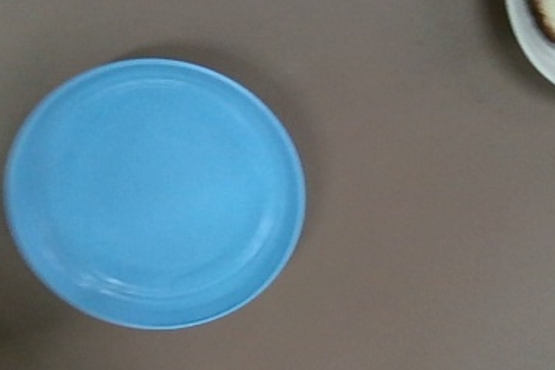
To pick up the blue plate, how wide is it across? Use a full sentence.
Width-wise, the blue plate comes in at 200 mm.
